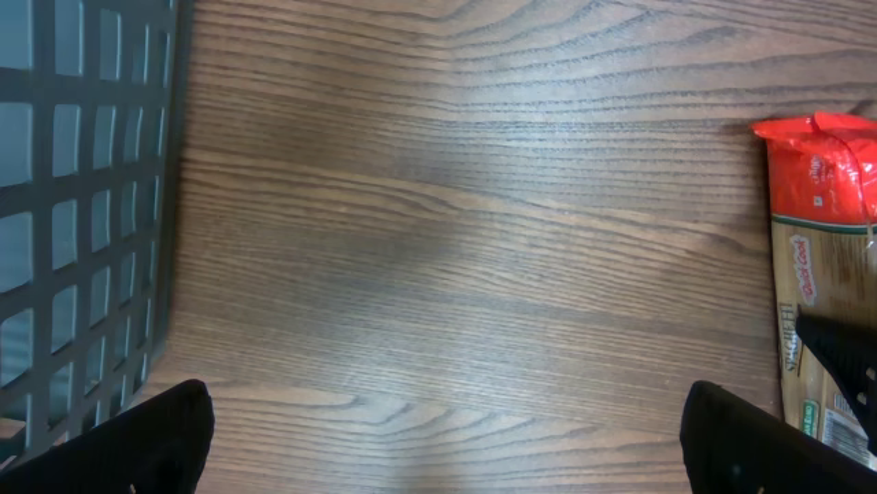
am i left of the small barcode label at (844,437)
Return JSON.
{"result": true}
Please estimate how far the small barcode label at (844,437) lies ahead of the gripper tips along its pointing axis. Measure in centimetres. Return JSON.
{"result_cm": 12.7}
